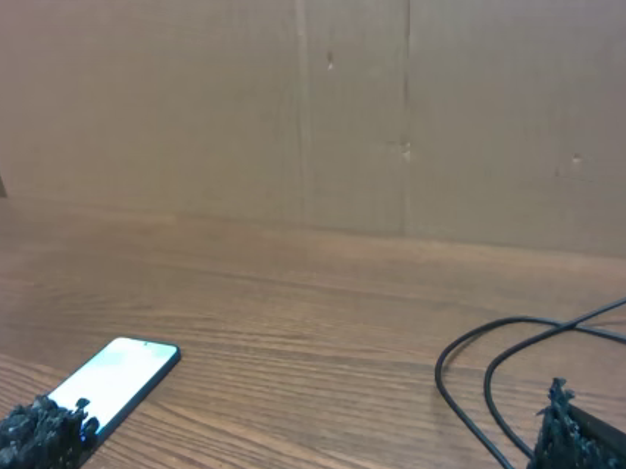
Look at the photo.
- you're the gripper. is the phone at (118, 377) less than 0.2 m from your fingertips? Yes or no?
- no
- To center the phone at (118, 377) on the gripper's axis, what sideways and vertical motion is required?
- left 0.166 m and down 0.194 m
